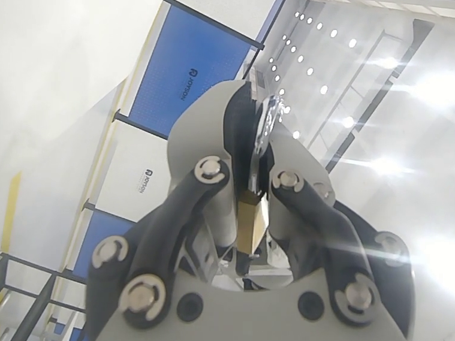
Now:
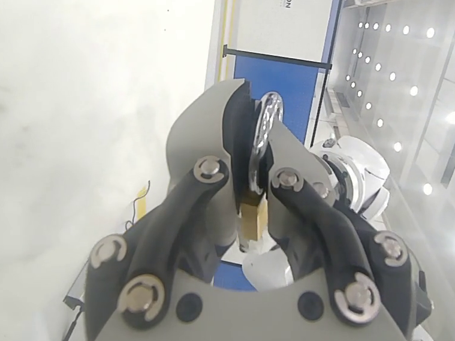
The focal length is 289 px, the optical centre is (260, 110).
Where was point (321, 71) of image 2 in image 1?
[252, 48]
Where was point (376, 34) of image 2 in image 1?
[307, 28]
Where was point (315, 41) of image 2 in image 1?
[255, 17]
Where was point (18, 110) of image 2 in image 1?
out of view
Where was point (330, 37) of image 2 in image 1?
[270, 19]
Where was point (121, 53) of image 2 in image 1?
out of view
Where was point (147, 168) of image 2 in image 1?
[67, 118]
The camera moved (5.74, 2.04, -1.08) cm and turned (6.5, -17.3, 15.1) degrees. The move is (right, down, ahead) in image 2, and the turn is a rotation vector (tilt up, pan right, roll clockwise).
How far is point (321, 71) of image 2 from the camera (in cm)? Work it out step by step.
Same point in image 1: (252, 48)
Lens distortion: small
With the camera's turn undone = (252, 48) rotated by (-6.5, 17.3, -15.1) degrees = (328, 73)
Parallax in x = 328 − 321 = 7 px, too small to triangulate
Depth ≈ 339.0 cm
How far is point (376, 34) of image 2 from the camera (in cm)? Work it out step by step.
Same point in image 1: (307, 28)
Lens distortion: small
With the camera's turn undone = (307, 28) rotated by (-6.5, 17.3, -15.1) degrees = (379, 35)
Parallax in x = 379 − 376 = 3 px, too small to triangulate
Depth ≈ 730.5 cm
